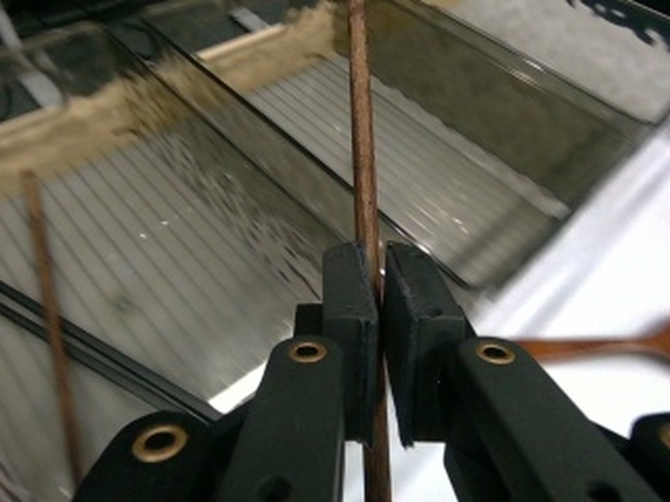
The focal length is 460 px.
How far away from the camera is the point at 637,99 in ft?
1.228

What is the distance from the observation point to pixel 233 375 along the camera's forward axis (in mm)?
226

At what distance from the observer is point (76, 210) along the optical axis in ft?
0.897

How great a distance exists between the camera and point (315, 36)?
37.9 centimetres

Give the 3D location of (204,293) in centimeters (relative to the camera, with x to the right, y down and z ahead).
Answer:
(-7.2, 2.4, 25.0)

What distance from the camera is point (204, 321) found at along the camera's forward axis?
24.0 centimetres

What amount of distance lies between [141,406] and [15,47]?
0.668 feet

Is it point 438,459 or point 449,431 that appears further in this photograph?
point 438,459

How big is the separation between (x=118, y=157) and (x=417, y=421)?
0.287m

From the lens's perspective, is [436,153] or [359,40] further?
[436,153]

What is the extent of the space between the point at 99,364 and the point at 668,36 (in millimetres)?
456

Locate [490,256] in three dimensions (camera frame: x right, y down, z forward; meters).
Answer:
(0.098, 0.003, 0.286)

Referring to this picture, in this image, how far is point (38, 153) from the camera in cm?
28.5

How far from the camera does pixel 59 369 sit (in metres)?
0.218

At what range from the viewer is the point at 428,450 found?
21.6cm

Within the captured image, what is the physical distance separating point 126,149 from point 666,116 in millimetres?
340

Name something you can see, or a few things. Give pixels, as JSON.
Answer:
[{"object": "brown wooden chopstick", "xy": [365, 157]}]

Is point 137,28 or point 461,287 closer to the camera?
point 461,287
